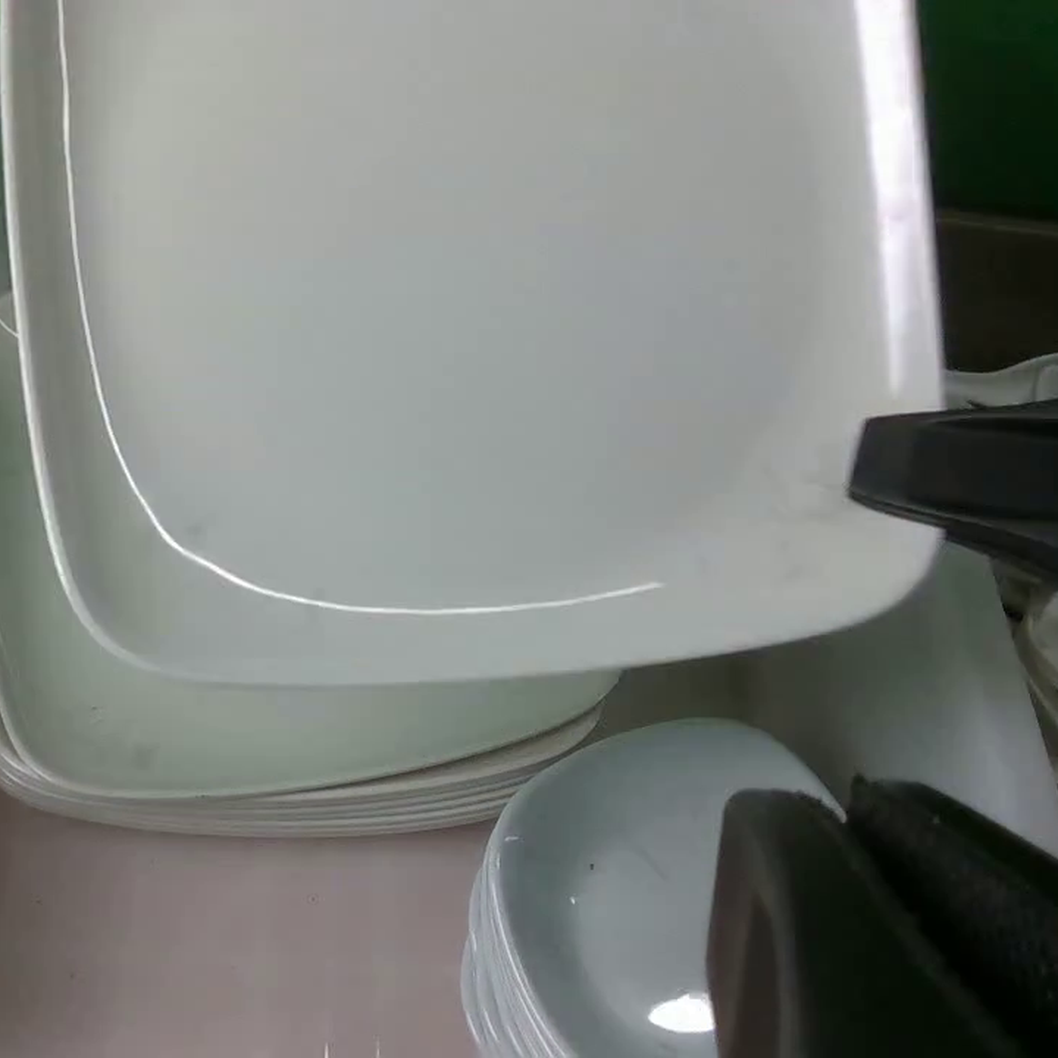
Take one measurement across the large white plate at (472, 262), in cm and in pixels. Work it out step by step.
True size ≈ 24.6 cm
Opposite edges: (24, 342), (936, 342)
Apparent size = 936 − 24 = 912 px
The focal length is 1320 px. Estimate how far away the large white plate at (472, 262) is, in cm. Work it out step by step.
Depth = focal length × true size ÷ apparent size = 1320 × 24.6 ÷ 912 = 35.6 cm
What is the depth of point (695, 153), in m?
0.37
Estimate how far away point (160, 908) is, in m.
0.51
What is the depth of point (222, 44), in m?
0.35
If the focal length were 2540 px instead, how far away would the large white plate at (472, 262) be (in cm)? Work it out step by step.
Depth = focal length × true size ÷ apparent size = 2540 × 24.6 ÷ 912 = 68.5 cm
